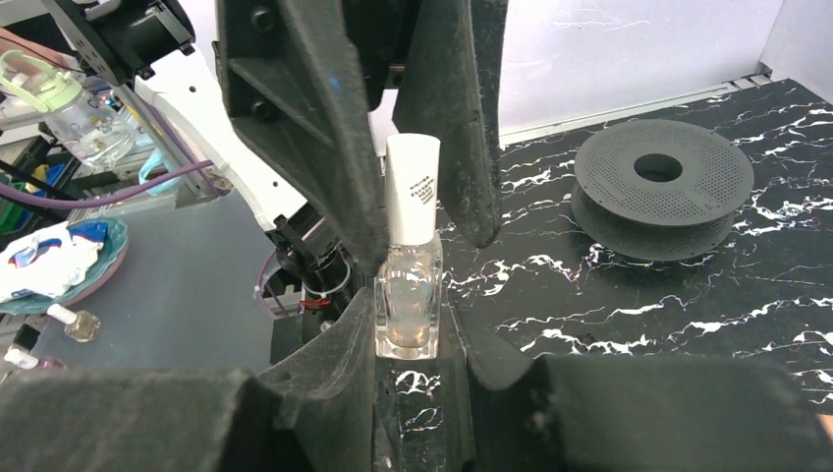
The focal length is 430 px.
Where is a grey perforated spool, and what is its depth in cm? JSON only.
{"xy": [663, 172], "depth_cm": 54.9}
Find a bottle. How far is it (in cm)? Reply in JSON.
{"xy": [409, 279], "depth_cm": 12.5}
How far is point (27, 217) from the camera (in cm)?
180.6
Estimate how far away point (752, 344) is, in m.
0.433
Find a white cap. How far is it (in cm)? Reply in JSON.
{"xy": [412, 162], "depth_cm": 11.9}
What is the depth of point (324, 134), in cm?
12.2
